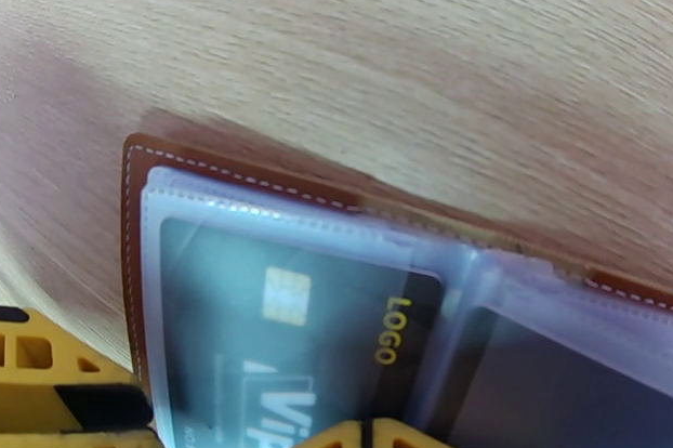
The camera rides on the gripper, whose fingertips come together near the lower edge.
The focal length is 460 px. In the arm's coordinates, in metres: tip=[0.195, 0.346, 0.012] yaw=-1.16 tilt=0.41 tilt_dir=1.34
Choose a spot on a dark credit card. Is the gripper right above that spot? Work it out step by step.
Dark credit card: at (291, 340)
Spot straight below the gripper: (388, 417)
Error right in the image ≈ -0.015 m
Error up in the image ≈ 0.025 m
Image right, in the arm's axes = (cos(yaw), sin(yaw)) = (cos(-1.16), sin(-1.16)) = (0.399, -0.917)
Image up, in the arm's axes = (-sin(yaw), cos(yaw)) = (0.917, 0.399)
Move = error right × image right + error up × image up = -0.015 × (0.399, -0.917) + 0.025 × (0.917, 0.399) = (0.017, 0.024) m
New position = tip + move = (0.195, 0.346) + (0.017, 0.024) = (0.212, 0.370) m
Distance to move = √(0.017² + 0.024²) = 0.029 m
Lined up (within 0.02 m)? 0.029 ≥ 0.02, so no
